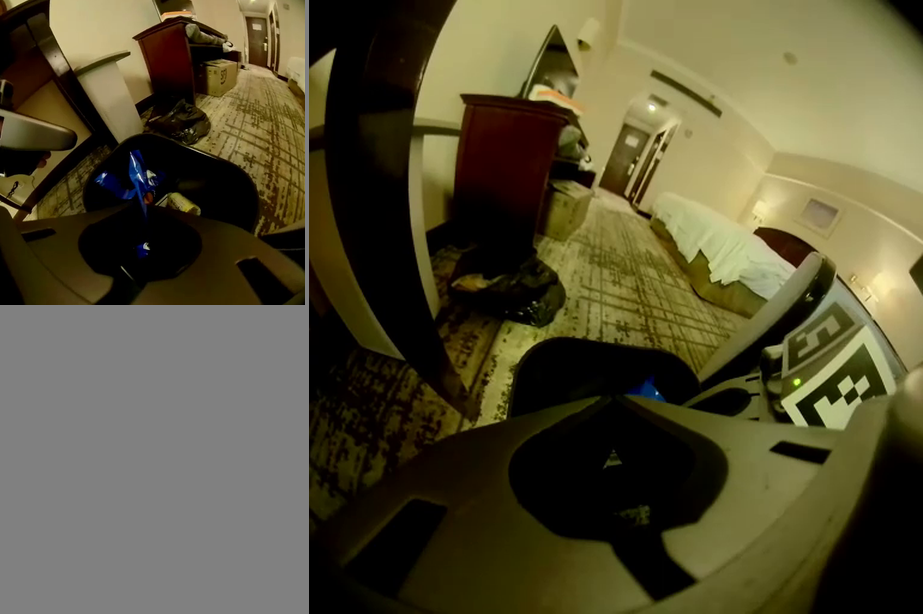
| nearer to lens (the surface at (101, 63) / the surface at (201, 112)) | the surface at (101, 63) |
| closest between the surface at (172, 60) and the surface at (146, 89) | the surface at (172, 60) |
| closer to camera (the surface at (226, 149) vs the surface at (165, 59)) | the surface at (226, 149) |
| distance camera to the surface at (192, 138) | 54.5 centimetres |
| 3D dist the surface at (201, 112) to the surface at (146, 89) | 60.8 centimetres |
